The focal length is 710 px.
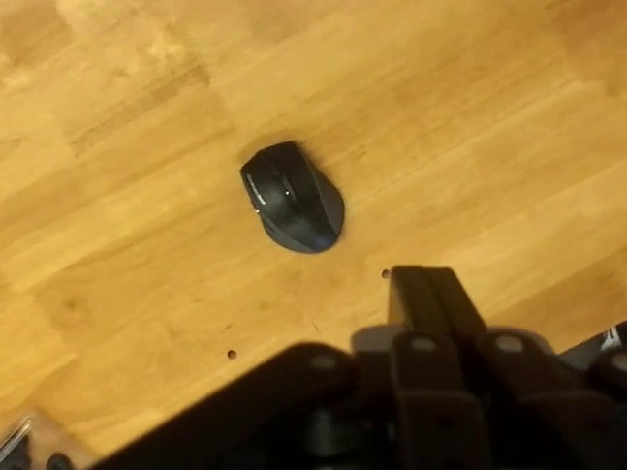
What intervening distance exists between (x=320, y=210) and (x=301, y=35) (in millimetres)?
147

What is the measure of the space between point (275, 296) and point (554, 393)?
21.36 inches

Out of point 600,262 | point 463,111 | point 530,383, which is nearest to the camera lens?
point 530,383

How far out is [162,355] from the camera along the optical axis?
2.126ft

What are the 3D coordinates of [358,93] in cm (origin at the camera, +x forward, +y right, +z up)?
(60.8, 3.8, 12.1)

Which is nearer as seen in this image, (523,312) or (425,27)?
(425,27)

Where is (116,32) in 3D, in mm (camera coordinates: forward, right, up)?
(579, -161, 166)

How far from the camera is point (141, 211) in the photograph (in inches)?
24.20

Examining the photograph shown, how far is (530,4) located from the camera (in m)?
0.604

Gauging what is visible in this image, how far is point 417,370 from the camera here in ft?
0.394

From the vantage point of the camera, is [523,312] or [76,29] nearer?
[76,29]

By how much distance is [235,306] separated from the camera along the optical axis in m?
0.643

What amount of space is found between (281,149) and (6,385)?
0.331 m

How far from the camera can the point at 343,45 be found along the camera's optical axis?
0.597 m

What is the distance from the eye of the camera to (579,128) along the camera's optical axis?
0.633m

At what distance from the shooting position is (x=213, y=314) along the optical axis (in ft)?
2.109

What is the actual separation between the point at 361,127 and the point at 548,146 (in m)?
0.168

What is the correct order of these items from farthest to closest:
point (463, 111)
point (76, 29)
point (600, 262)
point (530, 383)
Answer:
1. point (600, 262)
2. point (463, 111)
3. point (76, 29)
4. point (530, 383)

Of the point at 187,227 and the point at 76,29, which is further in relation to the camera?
the point at 187,227

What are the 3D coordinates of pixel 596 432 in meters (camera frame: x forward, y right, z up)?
(0.096, 0.038, -0.027)

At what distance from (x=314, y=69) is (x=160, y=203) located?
0.577ft

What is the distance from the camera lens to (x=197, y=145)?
60.6 cm

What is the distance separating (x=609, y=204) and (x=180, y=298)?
39.6 centimetres
